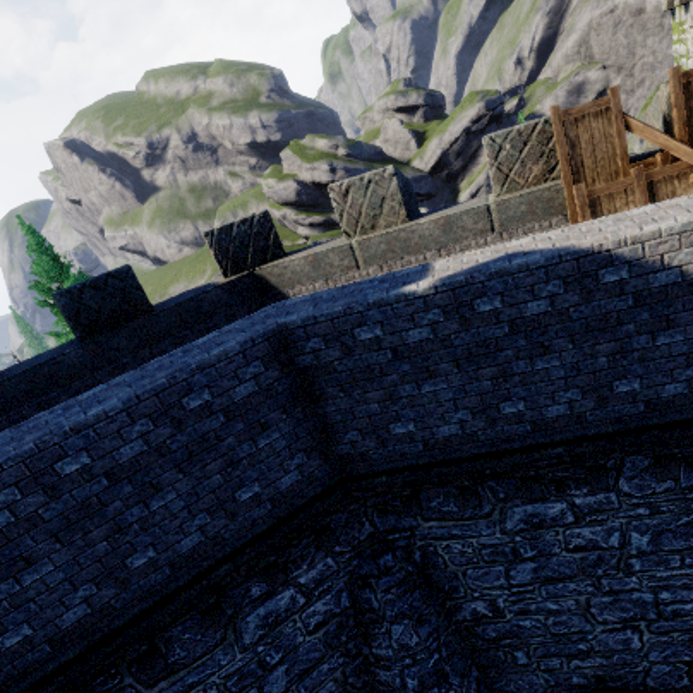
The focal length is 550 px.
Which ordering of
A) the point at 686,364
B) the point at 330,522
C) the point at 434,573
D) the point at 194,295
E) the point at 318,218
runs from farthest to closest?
the point at 318,218 > the point at 194,295 > the point at 434,573 > the point at 330,522 > the point at 686,364

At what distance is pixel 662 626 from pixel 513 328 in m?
6.71

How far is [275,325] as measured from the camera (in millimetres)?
7515

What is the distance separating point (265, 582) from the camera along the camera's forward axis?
8.40 meters

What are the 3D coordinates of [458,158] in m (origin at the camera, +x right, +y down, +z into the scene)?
(13.05, -21.00, 64.36)

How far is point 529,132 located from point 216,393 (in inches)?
273

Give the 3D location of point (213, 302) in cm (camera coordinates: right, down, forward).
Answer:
(-254, -80, 1139)

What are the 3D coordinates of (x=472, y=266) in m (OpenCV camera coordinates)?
(1.57, -0.96, 6.80)

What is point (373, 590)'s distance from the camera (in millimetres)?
9214

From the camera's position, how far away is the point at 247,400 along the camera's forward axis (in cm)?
745

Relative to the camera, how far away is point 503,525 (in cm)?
865

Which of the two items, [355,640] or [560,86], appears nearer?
[355,640]

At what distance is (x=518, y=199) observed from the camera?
32.6 feet

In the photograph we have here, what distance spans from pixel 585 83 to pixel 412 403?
232 ft

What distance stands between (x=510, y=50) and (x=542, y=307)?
81954 millimetres

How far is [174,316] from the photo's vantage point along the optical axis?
11054 mm

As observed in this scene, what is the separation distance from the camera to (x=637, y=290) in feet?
20.4

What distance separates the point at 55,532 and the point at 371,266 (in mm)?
7012

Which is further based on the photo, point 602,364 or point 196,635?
point 196,635

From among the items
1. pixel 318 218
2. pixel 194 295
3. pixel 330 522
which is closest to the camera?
pixel 330 522

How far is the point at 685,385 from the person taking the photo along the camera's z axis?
21.4ft

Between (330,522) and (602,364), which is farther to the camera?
(330,522)

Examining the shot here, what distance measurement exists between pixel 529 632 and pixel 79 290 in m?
10.3
